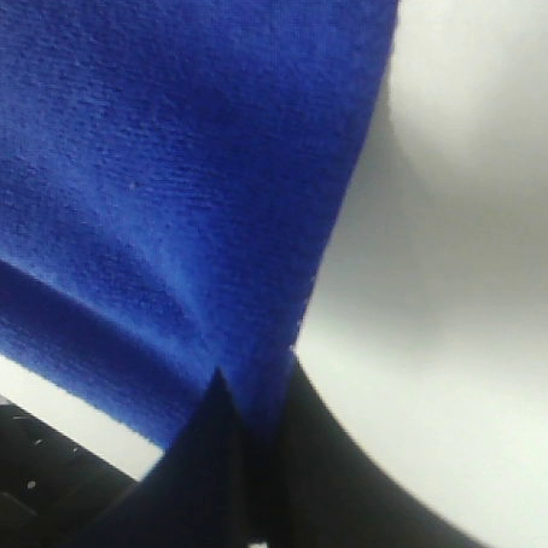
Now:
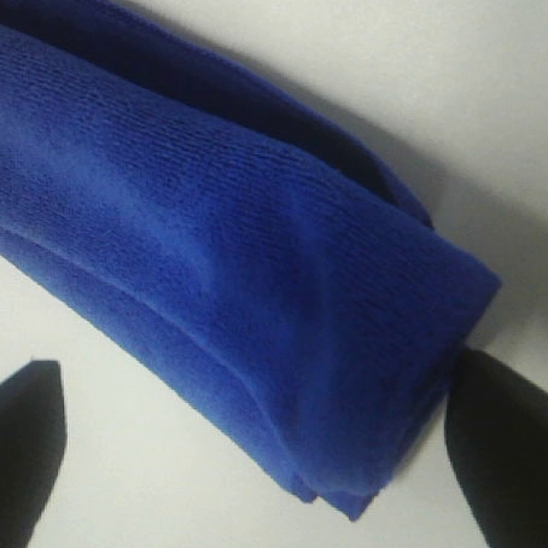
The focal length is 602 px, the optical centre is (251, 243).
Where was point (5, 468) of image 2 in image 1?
on the gripper
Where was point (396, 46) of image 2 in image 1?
out of view
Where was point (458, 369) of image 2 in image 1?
on the gripper
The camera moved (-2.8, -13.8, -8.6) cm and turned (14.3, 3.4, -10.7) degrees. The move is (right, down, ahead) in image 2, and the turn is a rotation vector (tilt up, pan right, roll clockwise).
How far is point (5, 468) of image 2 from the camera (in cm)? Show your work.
Same point in image 1: it moves with the camera, so can't triangulate
Depth by eye ≈ 9.4 cm
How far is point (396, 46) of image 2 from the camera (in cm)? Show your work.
Same point in image 1: out of view, so can't triangulate
Depth by eye ≈ 12.9 cm
